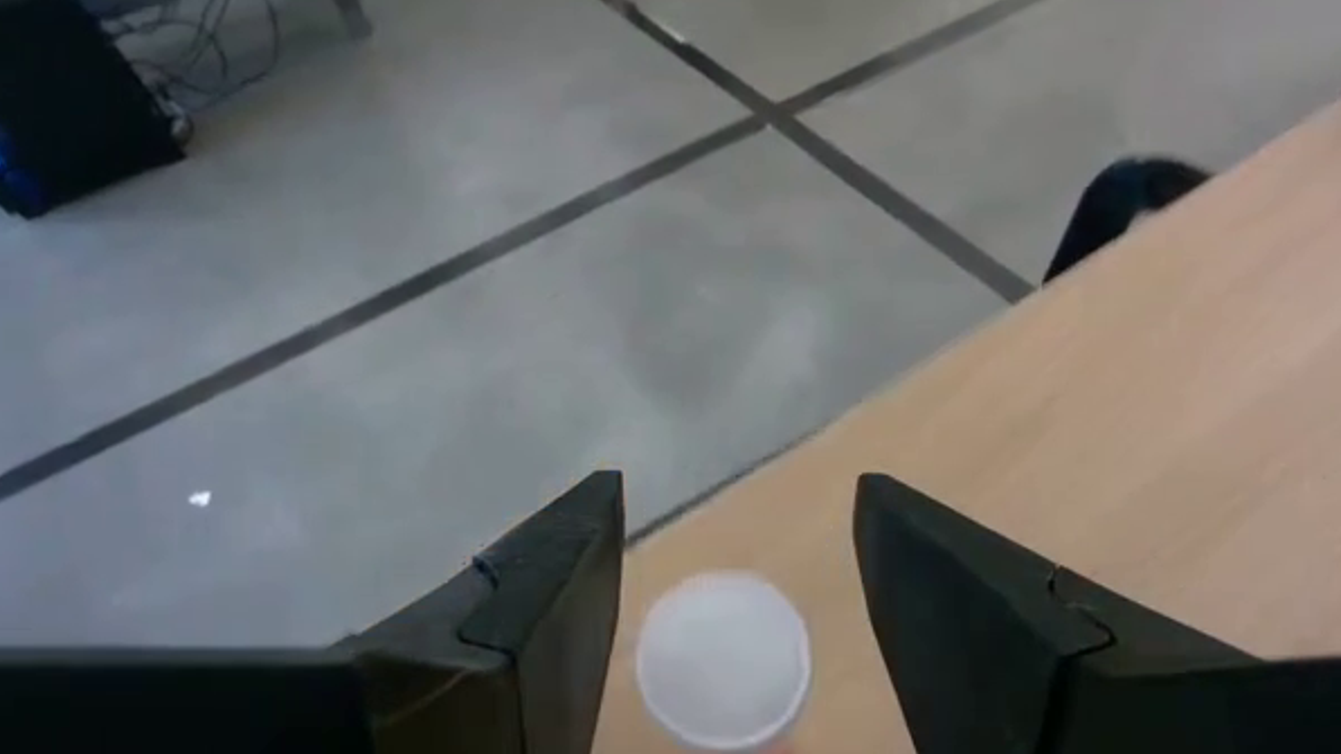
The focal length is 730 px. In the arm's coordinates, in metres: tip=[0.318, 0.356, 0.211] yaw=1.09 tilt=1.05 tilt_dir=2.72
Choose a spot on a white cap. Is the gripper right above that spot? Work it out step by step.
White cap: pixel (723, 660)
Spot straight below the gripper: (762, 666)
Offset right in the picture ≈ -0.006 m
Offset up in the picture ≈ -0.018 m
Picture right, in the arm's axes = (cos(yaw), sin(yaw)) = (cos(1.09), sin(1.09)) = (0.462, 0.887)
Picture up, in the arm's axes = (-sin(yaw), cos(yaw)) = (-0.887, 0.462)
Move = offset right × picture right + offset up × picture up = -0.006 × (0.462, 0.887) + (-0.018) × (-0.887, 0.462) = (0.013, -0.014) m
Goal = tip + move = (0.318, 0.356) + (0.013, -0.014) = (0.331, 0.342) m
Length of the move = √(0.013² + (-0.014)²) = 0.019 m
Lined up (within 0.02 m)? 0.019 < 0.02, so yes
